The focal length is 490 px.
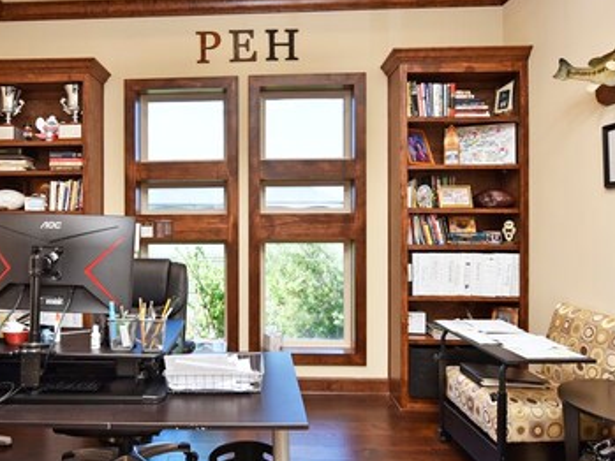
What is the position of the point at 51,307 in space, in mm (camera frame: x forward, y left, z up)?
(1504, 857, -258)

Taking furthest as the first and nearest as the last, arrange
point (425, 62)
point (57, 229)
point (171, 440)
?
point (425, 62), point (171, 440), point (57, 229)

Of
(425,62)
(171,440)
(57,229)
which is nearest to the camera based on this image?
(57,229)

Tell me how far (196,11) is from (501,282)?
2778 millimetres

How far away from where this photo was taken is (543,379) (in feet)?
8.82

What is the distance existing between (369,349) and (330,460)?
112 centimetres

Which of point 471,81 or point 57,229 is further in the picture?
point 471,81

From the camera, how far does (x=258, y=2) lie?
3435 millimetres

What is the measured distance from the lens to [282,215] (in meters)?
3.47

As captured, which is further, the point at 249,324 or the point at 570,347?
the point at 249,324

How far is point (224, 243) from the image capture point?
3.51 m

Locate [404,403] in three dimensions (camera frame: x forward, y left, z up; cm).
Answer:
(326, -59, -112)

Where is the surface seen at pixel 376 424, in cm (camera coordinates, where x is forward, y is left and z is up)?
(305, -39, -118)

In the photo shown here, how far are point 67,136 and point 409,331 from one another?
8.65 feet

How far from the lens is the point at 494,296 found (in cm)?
335

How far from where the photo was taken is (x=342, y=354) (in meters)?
3.54

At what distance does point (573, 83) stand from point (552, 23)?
446 mm

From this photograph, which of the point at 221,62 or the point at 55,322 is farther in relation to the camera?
the point at 221,62

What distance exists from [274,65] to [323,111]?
49 centimetres

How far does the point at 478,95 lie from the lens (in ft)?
11.9

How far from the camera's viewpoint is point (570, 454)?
2.12m

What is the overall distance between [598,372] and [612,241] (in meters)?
0.64

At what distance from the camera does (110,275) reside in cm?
153
